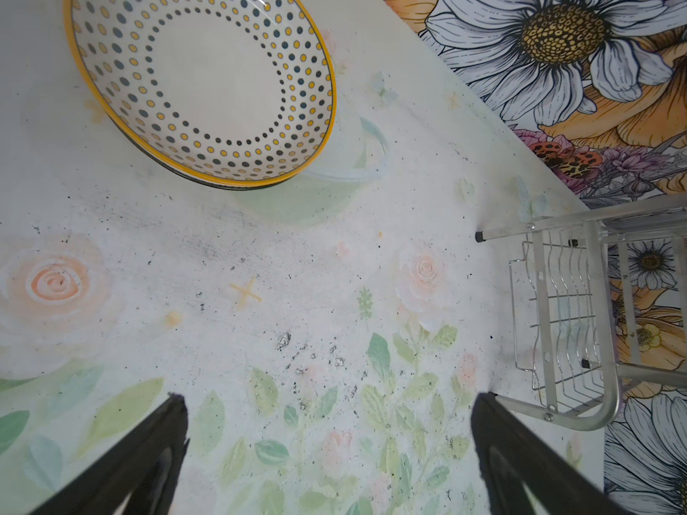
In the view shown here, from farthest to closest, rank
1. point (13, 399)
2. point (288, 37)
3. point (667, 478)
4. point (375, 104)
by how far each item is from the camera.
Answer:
point (667, 478)
point (375, 104)
point (288, 37)
point (13, 399)

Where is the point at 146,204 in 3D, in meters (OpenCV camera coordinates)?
(-0.169, -0.042, 0.239)

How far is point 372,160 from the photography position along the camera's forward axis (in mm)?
372

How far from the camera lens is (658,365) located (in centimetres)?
65.3

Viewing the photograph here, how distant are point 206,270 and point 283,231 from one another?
0.271 feet

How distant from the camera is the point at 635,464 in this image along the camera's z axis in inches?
25.09

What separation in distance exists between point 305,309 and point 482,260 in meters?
0.31

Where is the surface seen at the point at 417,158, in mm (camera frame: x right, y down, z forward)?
(105, -134, 416)

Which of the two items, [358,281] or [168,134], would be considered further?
[358,281]

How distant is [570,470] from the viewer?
0.224ft

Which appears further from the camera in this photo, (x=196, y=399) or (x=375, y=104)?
(x=375, y=104)

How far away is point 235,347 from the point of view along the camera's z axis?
268 millimetres

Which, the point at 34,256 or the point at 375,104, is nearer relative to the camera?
the point at 34,256

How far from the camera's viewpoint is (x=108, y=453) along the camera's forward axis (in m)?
0.07

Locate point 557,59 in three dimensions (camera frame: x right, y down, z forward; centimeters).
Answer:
(31.6, -27.4, 43.2)

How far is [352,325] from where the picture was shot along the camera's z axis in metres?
0.34

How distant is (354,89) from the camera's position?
0.37 metres

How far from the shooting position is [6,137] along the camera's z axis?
19.6 centimetres

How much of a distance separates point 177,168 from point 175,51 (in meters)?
0.11

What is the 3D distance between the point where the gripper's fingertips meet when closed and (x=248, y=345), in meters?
0.20

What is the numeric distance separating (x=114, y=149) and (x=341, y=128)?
233 millimetres

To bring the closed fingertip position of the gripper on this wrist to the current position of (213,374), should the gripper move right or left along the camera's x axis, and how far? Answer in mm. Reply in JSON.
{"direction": "left", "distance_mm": 111}

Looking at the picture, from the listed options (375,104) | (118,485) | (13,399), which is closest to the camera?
(118,485)

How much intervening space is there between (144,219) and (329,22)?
0.31 meters

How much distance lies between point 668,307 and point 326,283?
2.662 ft

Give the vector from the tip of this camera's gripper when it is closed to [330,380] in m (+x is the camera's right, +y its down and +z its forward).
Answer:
(-0.010, 0.075, 0.219)

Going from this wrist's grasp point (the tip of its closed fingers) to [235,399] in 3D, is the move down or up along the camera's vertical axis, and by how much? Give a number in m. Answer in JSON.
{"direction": "down", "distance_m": 0.073}
